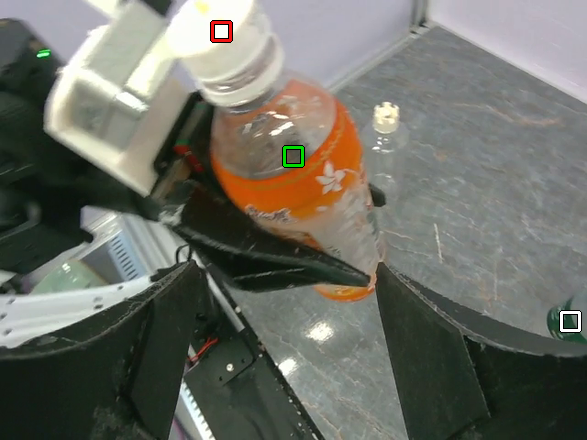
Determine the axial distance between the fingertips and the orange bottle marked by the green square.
2 cm
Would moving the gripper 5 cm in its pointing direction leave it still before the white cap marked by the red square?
no
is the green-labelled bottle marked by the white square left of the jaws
no
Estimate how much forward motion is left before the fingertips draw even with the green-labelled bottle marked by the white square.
8 cm
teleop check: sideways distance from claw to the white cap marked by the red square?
left 2 cm
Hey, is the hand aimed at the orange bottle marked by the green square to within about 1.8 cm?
no
